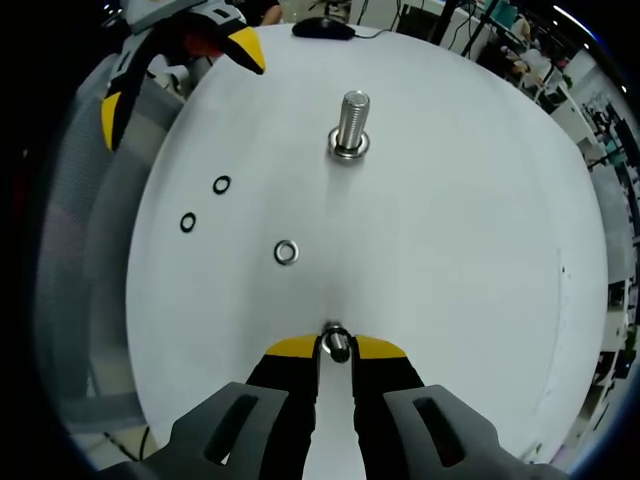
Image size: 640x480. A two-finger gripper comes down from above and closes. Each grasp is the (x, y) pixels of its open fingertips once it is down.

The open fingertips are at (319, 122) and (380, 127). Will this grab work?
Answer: Yes

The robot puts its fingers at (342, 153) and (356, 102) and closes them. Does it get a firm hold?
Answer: Yes

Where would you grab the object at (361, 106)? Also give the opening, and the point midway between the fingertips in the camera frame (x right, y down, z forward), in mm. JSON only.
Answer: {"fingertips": [[325, 122], [377, 132]], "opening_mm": 41, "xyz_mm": [19, -92, 145]}

